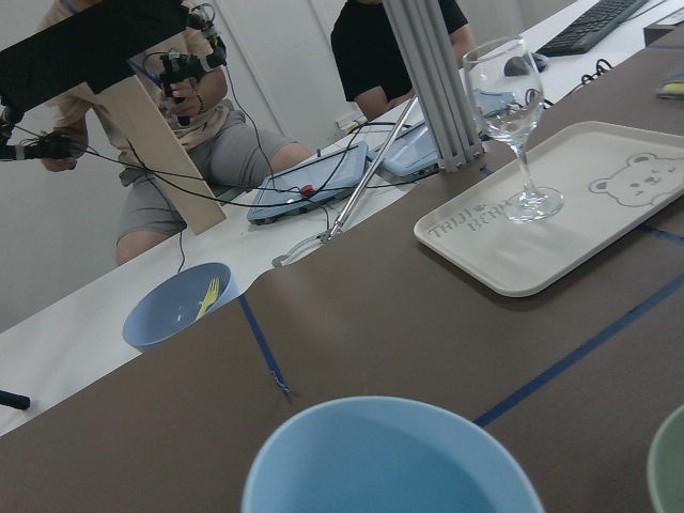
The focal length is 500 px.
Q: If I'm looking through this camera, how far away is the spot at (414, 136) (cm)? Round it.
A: Looks like 113 cm.
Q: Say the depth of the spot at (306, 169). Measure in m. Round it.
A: Maybe 1.24 m.
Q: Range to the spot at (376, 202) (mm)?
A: I'd estimate 1002 mm.
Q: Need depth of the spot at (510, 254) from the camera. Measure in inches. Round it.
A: 22 in from the camera.
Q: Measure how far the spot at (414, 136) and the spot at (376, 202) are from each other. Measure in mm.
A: Roughly 226 mm in a straight line.
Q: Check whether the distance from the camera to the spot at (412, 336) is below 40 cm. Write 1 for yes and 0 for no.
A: 0
